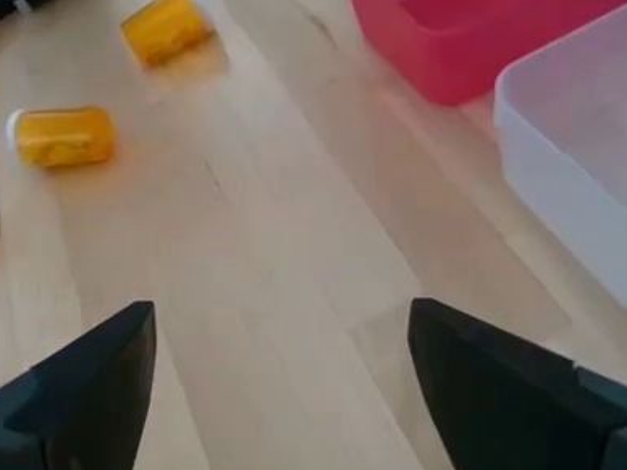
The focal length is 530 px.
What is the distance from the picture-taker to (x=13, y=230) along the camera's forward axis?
14.67 inches

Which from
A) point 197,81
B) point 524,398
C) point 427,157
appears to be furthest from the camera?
point 197,81

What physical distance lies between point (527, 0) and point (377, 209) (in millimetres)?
134

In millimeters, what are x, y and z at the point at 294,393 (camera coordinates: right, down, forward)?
(-10, 82, 273)

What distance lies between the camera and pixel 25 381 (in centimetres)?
6.6

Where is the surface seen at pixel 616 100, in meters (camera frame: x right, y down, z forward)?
(0.167, -0.075, 0.321)

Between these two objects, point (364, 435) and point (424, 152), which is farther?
point (424, 152)

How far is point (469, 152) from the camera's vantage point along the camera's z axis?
32.8cm

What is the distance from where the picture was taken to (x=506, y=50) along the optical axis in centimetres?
32.0

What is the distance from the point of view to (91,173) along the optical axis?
1.264 feet

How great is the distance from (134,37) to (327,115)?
6.89 inches

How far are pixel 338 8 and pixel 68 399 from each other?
0.412 metres

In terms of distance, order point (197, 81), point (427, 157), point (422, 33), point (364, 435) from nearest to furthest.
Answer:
1. point (364, 435)
2. point (422, 33)
3. point (427, 157)
4. point (197, 81)

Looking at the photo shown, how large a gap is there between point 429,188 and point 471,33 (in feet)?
0.282

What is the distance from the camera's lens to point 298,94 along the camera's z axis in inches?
15.06

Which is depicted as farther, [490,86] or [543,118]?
[490,86]

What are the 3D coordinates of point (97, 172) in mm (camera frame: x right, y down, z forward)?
(-165, -48, 385)

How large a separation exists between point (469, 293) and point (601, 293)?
0.058 metres

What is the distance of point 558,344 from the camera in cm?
26.4

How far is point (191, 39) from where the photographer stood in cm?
42.4

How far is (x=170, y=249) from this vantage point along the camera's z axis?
1.100ft

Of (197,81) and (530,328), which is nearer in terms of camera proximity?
(530,328)

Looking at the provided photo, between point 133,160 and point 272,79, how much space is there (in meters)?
0.121
